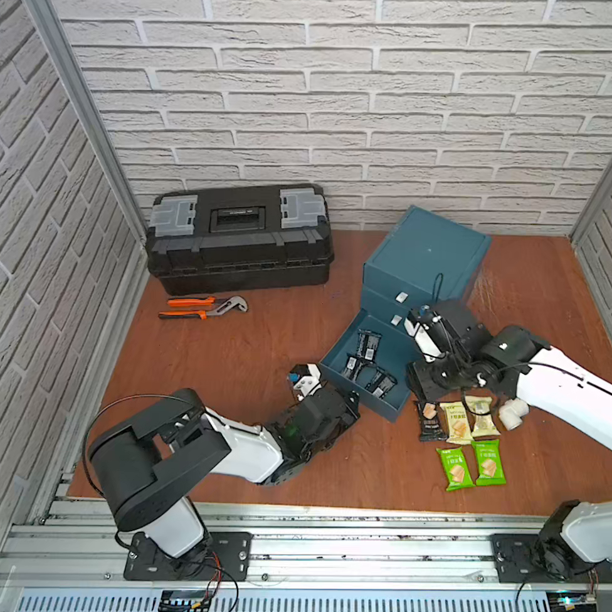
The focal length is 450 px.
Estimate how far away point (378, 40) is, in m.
0.876
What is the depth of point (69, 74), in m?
0.902
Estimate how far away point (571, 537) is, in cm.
63.2
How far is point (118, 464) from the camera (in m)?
0.465
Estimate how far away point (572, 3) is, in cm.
82.4
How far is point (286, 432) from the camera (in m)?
0.719
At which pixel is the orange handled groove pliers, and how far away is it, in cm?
(211, 305), 107.5 cm
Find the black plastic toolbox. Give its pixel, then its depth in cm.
(229, 239), 98.7 cm
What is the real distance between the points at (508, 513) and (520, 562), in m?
0.078
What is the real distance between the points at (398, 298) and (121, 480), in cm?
55.3
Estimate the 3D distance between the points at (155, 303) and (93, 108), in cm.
44.5
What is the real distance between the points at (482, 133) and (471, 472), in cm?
72.6
